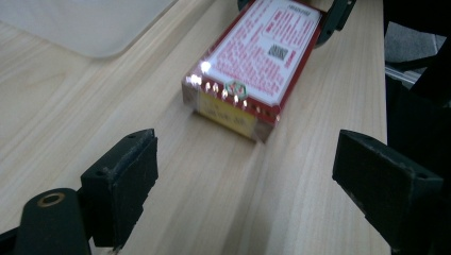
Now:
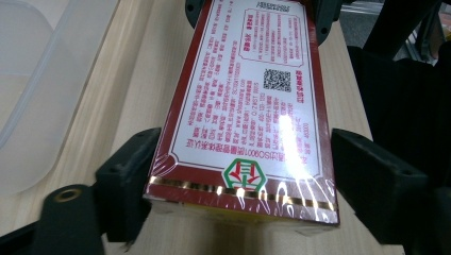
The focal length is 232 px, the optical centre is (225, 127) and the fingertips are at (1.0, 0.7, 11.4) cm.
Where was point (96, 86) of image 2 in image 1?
[169, 18]
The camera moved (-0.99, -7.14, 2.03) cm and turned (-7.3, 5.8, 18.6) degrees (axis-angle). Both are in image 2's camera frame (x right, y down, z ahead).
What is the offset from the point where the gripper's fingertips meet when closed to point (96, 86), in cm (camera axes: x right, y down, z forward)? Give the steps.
In image 1: (169, 18)
Lens distortion: small
With the camera's turn undone = (169, 18) rotated by (7.3, -5.8, -18.6) degrees = (98, 6)
Parallax in y = 6 - 86 = -80 px
Pixels from centre = 6 - 127 = -121 px
Depth = (focal length * move down - pixels from centre * move ahead) / parallax = (232 * (-7.14) - (-121) * 2.03) / (-80) = (-1656.48 - (-245.63)) / (-80) = -1410.85 / (-80) = 17.6 cm
Right of the camera = (x - centre x) * depth / focal length = (96 - 225) * 17.6 / 232 = -9.8 cm
Down from the camera = (y - centre y) * depth / focal length = (86 - 127) * 17.6 / 232 = -3.1 cm
From the fingertips = (right, down, depth) - fingertips = (-9.8, -3.1, 17.6) - (1.0, 0.7, 11.4) = (-10.8, -3.8, 6.2) cm
Would closing now pinch that exact spot? no
